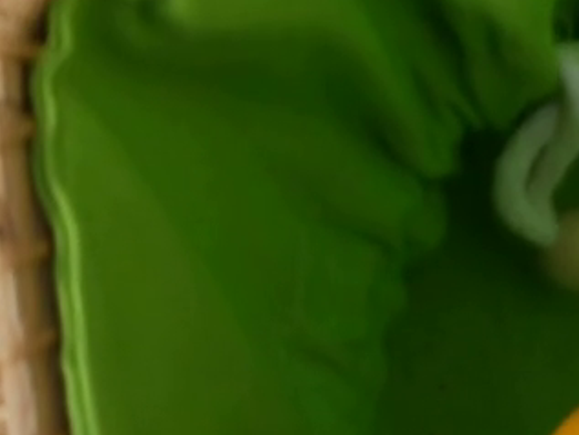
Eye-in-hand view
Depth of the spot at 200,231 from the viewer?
14.8 cm.
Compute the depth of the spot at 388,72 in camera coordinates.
17.0 cm.
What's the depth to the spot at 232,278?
15.4 cm.
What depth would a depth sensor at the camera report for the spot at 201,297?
14.5 cm.
